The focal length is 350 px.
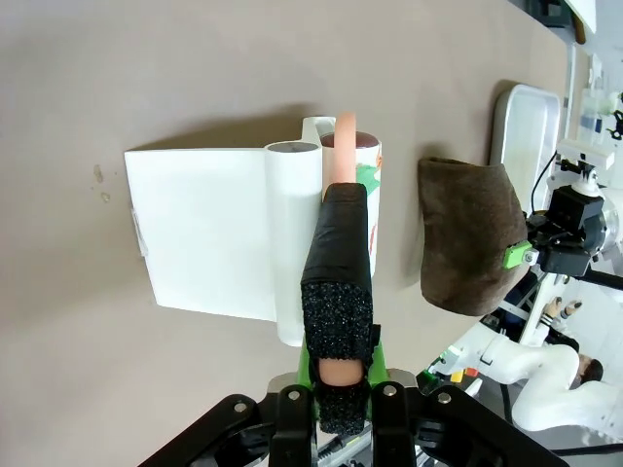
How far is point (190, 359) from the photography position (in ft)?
0.835

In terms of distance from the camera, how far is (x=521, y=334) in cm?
178.7

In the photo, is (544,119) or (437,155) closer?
(437,155)

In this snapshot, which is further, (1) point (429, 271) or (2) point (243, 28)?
(1) point (429, 271)

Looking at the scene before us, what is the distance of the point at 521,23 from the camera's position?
399 mm

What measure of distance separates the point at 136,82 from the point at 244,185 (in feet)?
0.288

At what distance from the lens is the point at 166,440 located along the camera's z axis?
267 millimetres

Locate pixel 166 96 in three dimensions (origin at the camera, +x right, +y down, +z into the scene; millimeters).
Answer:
(-83, -81, 179)

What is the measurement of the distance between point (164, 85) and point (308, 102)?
0.104 metres

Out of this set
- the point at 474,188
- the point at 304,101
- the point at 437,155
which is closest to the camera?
the point at 304,101

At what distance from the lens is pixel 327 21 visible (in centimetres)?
22.2

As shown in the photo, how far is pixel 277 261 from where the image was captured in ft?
0.560

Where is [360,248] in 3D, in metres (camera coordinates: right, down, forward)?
(0.015, 0.003, 0.106)

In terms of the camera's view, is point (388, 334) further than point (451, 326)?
No

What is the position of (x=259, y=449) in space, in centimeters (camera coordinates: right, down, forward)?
(-1.6, 6.4, 9.3)

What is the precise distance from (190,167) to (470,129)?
0.348m

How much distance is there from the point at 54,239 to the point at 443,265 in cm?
36.9

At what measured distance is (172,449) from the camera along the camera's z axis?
0.072m

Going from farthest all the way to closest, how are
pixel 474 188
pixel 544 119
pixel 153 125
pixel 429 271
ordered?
pixel 544 119 → pixel 429 271 → pixel 474 188 → pixel 153 125

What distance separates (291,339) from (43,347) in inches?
6.51

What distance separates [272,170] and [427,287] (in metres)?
0.315

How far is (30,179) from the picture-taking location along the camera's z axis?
145 mm

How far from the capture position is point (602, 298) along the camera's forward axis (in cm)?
252.0
